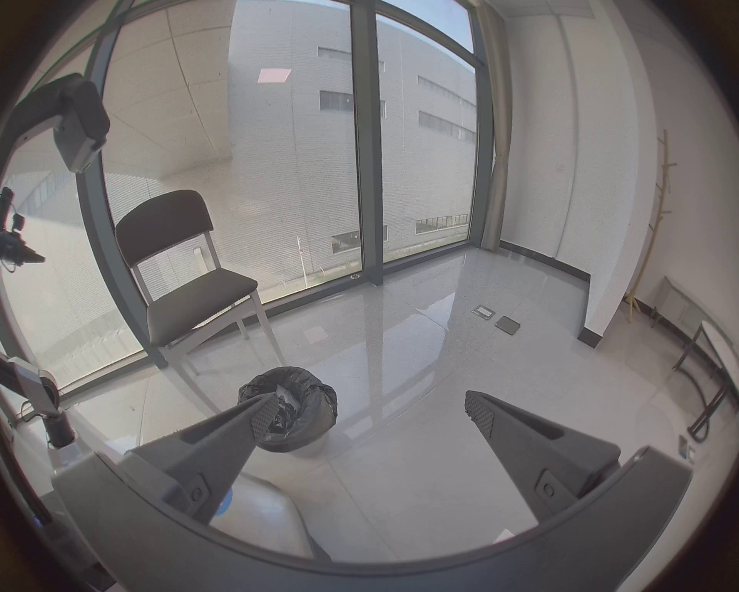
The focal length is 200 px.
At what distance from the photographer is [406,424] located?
0.615m

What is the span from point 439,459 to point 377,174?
4.483 ft

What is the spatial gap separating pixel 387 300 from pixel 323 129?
3.635ft

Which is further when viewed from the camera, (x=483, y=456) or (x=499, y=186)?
(x=499, y=186)

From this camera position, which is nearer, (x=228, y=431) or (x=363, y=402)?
(x=228, y=431)

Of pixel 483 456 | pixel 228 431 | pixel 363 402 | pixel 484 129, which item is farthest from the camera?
pixel 484 129

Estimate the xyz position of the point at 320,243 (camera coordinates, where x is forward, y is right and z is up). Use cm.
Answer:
(123.6, -30.9, 34.1)

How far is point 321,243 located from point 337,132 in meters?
0.693

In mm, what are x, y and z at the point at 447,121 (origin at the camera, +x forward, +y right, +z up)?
(1334, 694, 1533)

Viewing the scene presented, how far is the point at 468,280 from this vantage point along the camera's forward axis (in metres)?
1.473

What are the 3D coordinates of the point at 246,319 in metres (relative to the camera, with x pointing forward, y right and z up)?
(1.053, -0.715, -0.132)

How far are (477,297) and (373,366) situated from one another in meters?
0.895

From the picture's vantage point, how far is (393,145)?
1.195m

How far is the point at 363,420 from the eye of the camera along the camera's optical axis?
0.635m

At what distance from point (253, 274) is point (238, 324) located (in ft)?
0.992

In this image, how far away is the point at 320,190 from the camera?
1.088 meters

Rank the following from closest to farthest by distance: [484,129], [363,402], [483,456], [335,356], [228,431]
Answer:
[228,431] < [483,456] < [363,402] < [335,356] < [484,129]

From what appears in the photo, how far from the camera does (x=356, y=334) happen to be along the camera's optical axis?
39.94 inches

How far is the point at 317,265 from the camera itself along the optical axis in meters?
1.289

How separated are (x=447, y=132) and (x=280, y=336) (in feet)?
6.812

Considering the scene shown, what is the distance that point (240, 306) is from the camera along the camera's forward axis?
1.918 ft

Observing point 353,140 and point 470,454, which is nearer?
point 470,454

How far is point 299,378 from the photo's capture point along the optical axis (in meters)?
0.524
